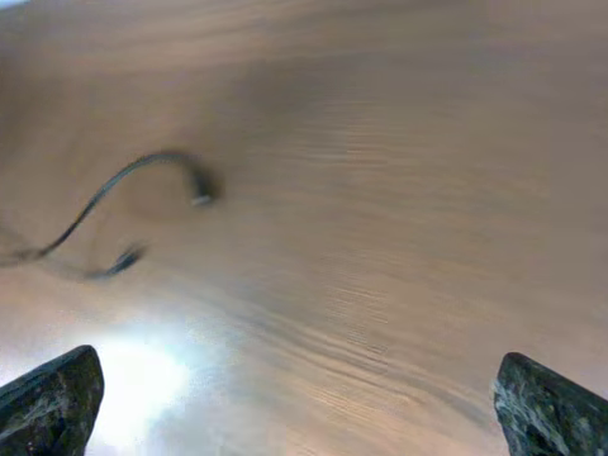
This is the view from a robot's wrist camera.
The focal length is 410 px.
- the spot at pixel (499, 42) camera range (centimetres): 30.5
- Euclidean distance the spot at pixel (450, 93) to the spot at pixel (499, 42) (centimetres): 4.9
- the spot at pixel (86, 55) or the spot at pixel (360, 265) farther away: spot at pixel (86, 55)
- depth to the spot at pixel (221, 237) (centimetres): 42.2
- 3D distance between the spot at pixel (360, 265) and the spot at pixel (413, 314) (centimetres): 5.8
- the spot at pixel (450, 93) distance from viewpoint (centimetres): 32.0
